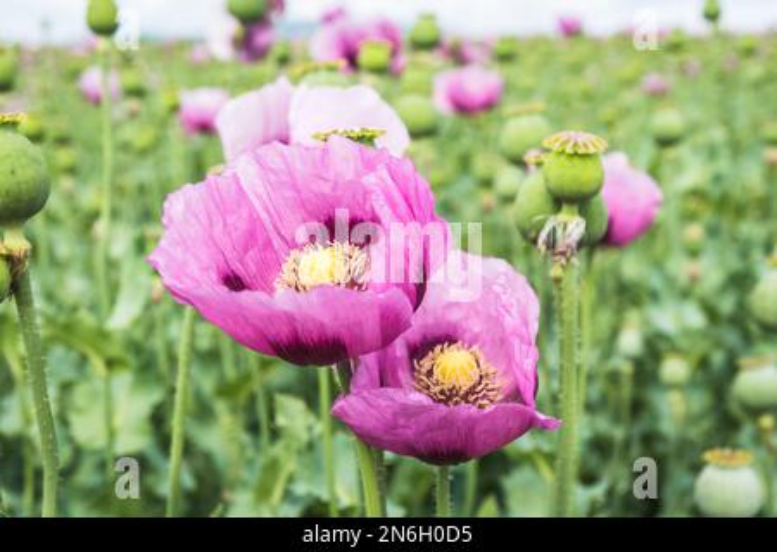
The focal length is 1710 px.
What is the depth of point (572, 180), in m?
0.68
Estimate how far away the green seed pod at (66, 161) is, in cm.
211.9
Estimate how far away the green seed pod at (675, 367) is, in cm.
124.8
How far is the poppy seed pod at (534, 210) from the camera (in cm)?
72.7
